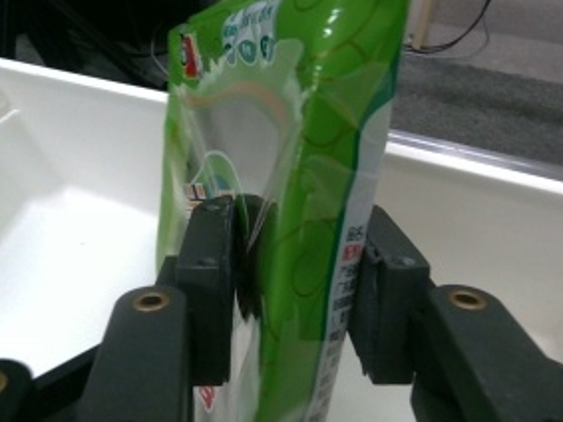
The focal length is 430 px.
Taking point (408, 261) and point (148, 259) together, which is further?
point (148, 259)

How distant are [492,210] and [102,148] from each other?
16.2 centimetres

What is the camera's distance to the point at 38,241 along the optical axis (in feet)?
0.731

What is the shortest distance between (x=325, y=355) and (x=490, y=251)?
0.330ft

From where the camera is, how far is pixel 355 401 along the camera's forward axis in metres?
0.172

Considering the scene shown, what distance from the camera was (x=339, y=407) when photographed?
17.1cm

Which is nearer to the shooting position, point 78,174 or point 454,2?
point 78,174

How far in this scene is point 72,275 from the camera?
211mm

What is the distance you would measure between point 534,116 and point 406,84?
338mm

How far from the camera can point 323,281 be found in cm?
7.4

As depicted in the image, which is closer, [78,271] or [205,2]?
[78,271]

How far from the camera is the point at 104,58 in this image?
135.5 centimetres

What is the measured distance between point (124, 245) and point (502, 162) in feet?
3.447

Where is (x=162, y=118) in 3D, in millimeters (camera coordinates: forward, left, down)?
(164, 46, -35)

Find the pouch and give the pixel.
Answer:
[307, 130]

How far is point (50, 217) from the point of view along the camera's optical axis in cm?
23.1

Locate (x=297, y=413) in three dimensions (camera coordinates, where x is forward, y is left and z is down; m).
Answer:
(0.080, -0.003, 0.038)

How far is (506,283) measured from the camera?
0.165m
